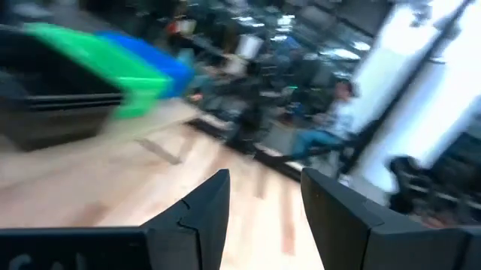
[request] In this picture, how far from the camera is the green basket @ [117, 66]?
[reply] Roughly 16.0 inches.
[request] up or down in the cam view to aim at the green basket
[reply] Up.
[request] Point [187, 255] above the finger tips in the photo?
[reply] No.
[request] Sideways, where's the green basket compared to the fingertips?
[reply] 8.7 inches left.
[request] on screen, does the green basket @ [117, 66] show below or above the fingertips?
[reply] Above.
